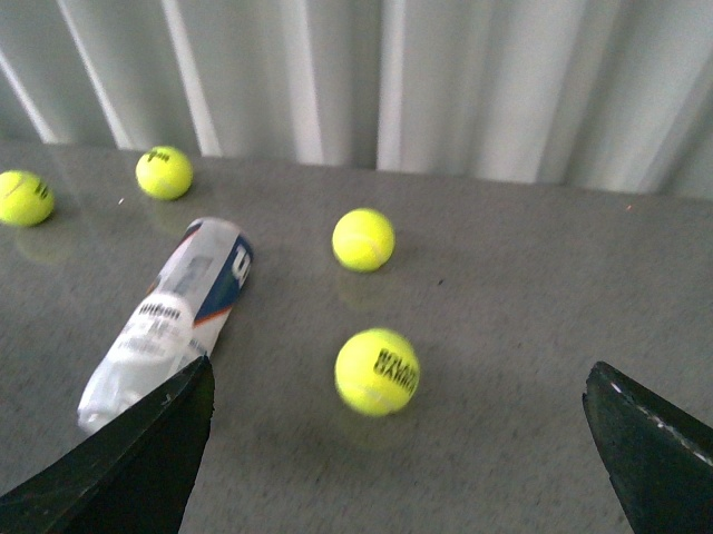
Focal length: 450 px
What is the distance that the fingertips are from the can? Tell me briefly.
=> The gap from the gripper tips to the can is around 30.4 cm.
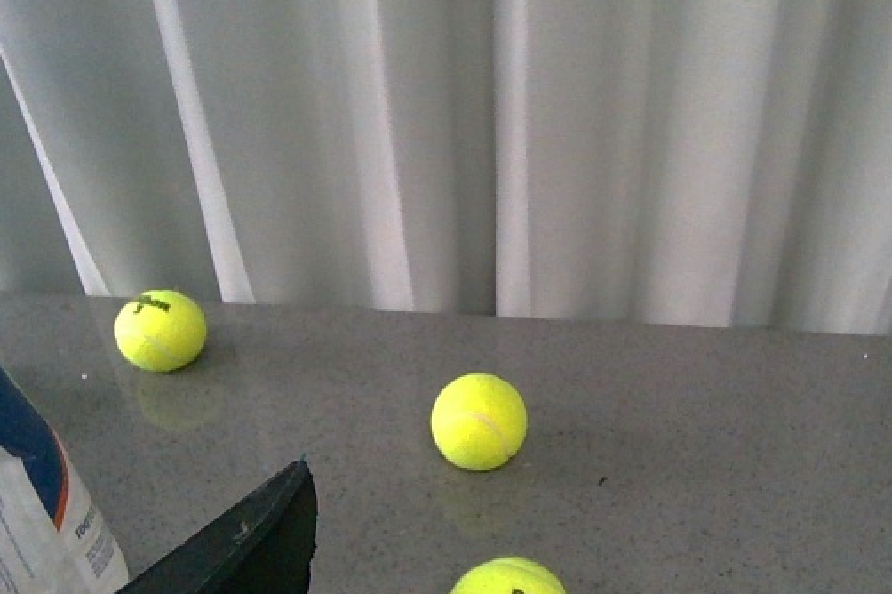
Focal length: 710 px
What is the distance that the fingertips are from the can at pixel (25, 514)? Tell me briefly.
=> The gap from the gripper tips to the can at pixel (25, 514) is around 27.3 cm.
